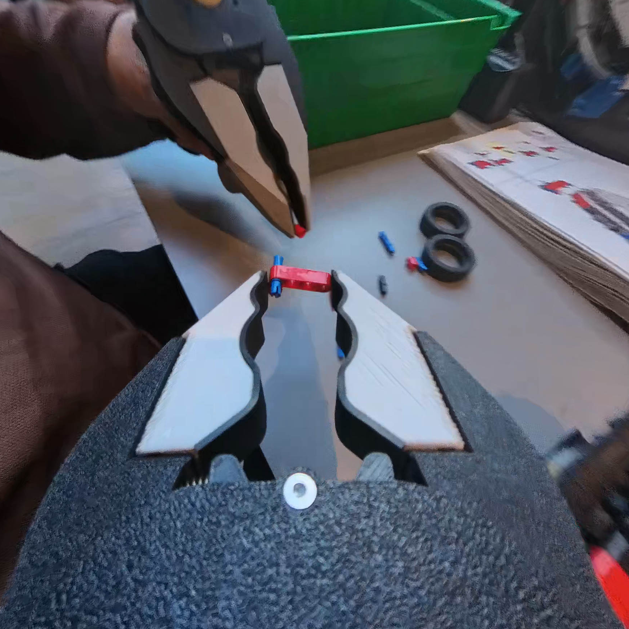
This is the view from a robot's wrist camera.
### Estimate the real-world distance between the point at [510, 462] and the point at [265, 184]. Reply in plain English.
Best guess: 17.4cm.

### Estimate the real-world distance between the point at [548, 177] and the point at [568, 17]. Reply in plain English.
Best guess: 20.9cm.

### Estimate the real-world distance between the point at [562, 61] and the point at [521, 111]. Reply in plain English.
Best guess: 6.1cm.

